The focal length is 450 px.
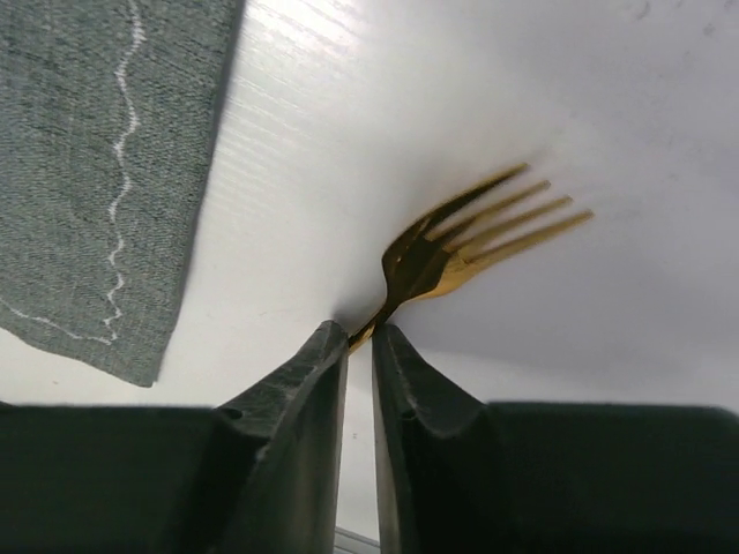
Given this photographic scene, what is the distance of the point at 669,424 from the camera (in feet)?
0.108

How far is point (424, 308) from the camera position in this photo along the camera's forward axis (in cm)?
14.0

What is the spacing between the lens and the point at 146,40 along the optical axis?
0.097m

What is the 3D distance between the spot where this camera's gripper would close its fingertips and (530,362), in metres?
0.058

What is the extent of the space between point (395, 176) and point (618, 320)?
0.078 meters

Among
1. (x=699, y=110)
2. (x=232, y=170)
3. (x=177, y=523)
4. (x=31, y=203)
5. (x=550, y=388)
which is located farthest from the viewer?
(x=550, y=388)

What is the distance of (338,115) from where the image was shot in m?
0.102

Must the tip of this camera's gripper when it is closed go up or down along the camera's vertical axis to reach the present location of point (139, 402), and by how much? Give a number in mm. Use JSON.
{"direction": "down", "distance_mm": 43}

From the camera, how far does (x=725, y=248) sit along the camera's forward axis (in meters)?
0.109

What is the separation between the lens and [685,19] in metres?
0.079

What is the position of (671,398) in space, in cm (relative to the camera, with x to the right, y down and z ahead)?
(10.2, 4.2, 15.1)

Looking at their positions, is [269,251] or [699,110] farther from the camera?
[269,251]

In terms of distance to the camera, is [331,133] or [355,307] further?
[355,307]

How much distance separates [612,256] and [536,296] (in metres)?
0.023

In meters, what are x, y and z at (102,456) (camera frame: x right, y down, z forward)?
(-0.019, 0.013, 0.031)

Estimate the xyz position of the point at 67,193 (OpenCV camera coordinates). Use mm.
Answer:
(-87, -23, 130)

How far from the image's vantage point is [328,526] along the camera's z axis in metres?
0.092

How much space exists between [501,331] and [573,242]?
0.039 metres

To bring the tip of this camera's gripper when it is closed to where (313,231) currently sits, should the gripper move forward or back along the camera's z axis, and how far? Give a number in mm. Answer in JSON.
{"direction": "back", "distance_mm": 23}

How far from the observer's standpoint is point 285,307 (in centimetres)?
15.1

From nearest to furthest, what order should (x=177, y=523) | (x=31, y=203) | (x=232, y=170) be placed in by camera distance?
(x=177, y=523), (x=232, y=170), (x=31, y=203)

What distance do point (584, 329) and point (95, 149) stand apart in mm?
147

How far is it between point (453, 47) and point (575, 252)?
0.060 metres

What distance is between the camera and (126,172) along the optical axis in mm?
123

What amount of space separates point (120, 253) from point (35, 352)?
0.097 metres

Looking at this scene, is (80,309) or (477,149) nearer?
(477,149)

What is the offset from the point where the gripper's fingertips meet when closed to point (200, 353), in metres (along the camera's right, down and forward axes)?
(-0.063, 0.013, 0.029)
